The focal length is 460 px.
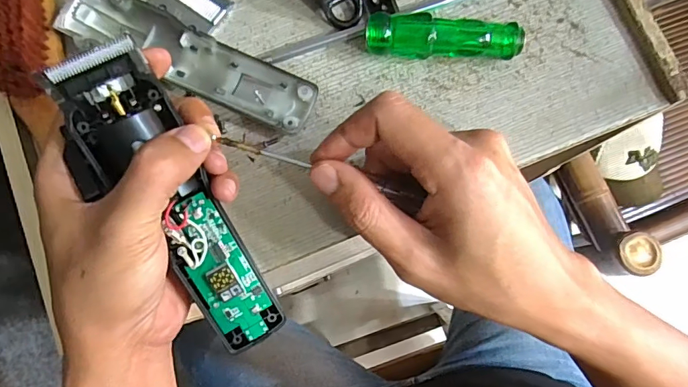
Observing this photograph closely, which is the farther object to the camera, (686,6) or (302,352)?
(686,6)

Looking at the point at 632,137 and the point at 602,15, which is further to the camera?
the point at 632,137

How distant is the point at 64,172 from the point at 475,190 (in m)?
0.190

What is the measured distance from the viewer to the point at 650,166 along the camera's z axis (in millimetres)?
764

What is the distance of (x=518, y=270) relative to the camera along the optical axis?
8.07 inches

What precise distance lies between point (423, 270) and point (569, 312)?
0.078 m

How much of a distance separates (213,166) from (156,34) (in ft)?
0.391

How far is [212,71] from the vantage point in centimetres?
28.7

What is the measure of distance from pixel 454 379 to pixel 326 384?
0.511 ft

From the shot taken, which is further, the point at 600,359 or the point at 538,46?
the point at 538,46

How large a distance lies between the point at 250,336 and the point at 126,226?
94 mm

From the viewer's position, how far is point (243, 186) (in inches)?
10.98

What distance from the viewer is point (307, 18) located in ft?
0.965

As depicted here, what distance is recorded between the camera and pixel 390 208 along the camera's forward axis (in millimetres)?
216

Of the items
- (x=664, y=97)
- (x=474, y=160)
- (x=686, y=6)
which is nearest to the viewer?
(x=474, y=160)

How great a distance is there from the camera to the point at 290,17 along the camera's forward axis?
29.4 cm

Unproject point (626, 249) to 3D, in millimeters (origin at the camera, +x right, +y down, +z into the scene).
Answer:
(426, 84, 679)

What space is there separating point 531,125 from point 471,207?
11.5 cm

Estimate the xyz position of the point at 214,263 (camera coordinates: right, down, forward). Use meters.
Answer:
(-0.067, 0.037, 0.241)

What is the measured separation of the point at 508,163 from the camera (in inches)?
8.29

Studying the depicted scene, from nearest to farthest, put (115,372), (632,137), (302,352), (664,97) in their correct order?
(115,372), (664,97), (302,352), (632,137)

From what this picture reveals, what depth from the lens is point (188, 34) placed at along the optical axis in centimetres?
28.1

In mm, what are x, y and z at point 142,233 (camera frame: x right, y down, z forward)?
(-89, 17, 204)
